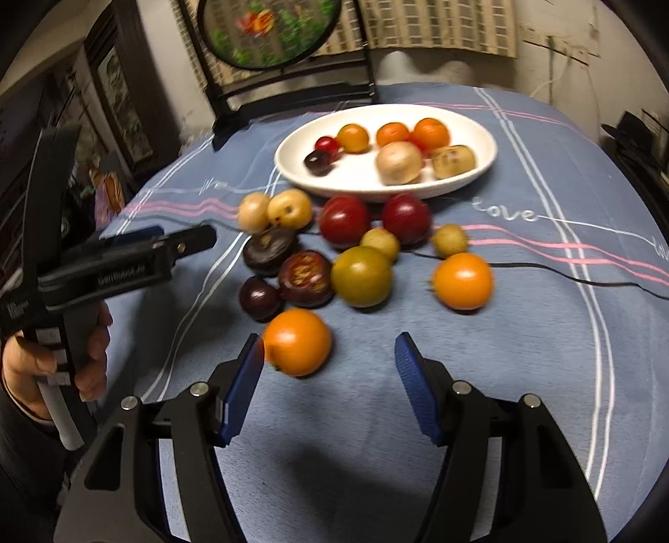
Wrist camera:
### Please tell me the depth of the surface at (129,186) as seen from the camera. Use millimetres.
The depth is 1436 millimetres.

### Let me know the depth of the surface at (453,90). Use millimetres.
The camera is 401 millimetres from the surface at (453,90).

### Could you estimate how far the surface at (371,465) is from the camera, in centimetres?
That's 10.2 centimetres.

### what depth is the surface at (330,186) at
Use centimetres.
Depth: 19.9 centimetres.

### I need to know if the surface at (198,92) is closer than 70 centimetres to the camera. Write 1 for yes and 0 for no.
0

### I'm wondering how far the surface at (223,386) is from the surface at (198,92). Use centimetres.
161.7 centimetres or so.

